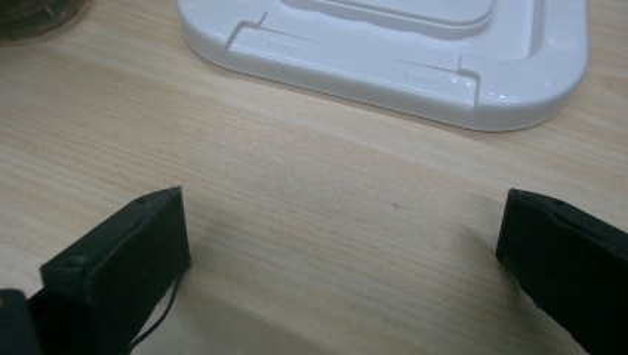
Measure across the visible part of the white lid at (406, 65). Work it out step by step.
Real size ≈ 13.8 cm
Edge pixels: (218, 65), (585, 65)
Apparent size = 585 - 218 = 367 px
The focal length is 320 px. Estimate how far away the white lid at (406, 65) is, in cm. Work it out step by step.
Depth = focal length * real size / apparent size = 320 * 13.8 / 367 = 12.0 cm
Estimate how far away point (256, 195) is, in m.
0.105
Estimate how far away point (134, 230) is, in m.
0.060
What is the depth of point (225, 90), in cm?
12.6
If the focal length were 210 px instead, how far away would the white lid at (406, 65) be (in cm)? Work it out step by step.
Depth = focal length * real size / apparent size = 210 * 13.8 / 367 = 7.9 cm
